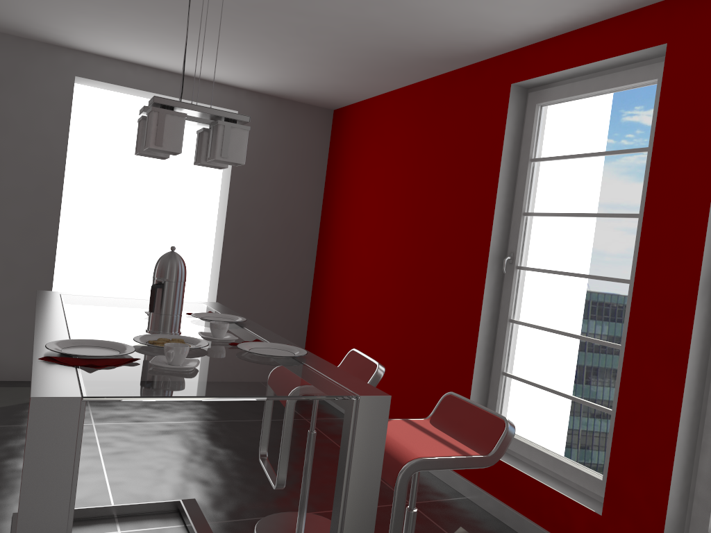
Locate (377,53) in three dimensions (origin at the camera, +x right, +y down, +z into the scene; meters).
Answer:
(0.14, -1.36, 3.95)

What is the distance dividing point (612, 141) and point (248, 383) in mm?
2362

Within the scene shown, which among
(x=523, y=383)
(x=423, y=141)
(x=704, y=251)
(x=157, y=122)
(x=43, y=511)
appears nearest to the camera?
(x=43, y=511)

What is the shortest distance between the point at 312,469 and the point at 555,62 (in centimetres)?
268

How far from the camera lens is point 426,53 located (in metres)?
3.83

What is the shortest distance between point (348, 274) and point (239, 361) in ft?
11.4

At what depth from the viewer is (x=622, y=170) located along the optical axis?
2.97 meters

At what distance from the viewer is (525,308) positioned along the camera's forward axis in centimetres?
346

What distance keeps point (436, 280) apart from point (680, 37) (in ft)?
6.47

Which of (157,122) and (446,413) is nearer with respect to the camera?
(157,122)

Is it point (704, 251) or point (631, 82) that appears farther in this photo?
point (631, 82)

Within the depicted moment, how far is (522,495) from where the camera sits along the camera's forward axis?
3.18 meters

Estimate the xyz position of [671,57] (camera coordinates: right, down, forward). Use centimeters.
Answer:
(136, -90, 265)

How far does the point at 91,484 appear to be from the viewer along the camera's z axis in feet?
10.2

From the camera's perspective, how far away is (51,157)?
4.75m

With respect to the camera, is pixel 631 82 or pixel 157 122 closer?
pixel 157 122

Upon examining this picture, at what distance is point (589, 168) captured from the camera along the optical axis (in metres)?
3.16

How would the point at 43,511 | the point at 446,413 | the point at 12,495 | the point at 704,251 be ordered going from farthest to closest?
1. the point at 12,495
2. the point at 704,251
3. the point at 446,413
4. the point at 43,511

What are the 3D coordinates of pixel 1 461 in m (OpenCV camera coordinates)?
(-1.87, 1.03, 3.25)

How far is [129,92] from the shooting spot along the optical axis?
515 cm

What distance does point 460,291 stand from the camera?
3.80 m

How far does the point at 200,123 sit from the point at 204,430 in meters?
2.63

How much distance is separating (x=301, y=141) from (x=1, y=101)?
7.87ft
